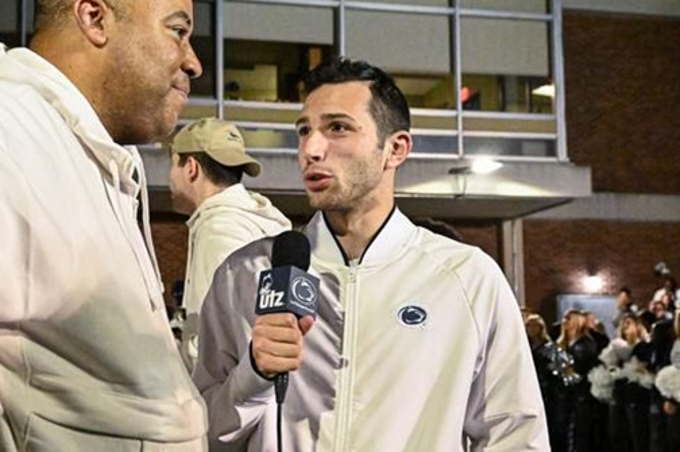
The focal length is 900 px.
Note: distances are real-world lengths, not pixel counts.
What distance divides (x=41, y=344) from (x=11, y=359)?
0.14 ft

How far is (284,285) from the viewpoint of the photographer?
1731mm

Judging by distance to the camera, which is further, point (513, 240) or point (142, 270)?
point (513, 240)

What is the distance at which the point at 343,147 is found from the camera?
2173 mm

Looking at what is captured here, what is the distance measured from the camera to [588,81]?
67.8 ft

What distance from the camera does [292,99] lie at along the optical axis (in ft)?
55.4

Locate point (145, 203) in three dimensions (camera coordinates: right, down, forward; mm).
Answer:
(-350, -41, 1599)

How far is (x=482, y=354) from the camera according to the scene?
84.5 inches

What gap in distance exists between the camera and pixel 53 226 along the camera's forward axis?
1.14 meters

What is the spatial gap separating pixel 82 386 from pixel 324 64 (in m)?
1.35

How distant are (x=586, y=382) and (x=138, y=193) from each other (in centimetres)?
1106

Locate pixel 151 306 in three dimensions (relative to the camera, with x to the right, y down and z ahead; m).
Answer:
(-0.27, 0.12, 1.29)

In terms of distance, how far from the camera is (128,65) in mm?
1464

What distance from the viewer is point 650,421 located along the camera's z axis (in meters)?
10.4

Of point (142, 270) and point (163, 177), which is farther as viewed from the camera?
point (163, 177)

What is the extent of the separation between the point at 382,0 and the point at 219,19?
3243 millimetres

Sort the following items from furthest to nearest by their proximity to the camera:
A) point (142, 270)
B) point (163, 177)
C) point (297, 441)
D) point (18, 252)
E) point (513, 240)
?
point (513, 240) → point (163, 177) → point (297, 441) → point (142, 270) → point (18, 252)

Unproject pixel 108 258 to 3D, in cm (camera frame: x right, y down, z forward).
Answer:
(-32, 4, 121)

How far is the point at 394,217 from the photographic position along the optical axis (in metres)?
2.21

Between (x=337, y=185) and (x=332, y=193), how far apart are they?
2cm

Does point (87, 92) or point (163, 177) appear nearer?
point (87, 92)

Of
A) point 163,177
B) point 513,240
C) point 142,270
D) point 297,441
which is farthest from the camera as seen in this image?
point 513,240

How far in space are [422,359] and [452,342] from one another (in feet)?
0.29
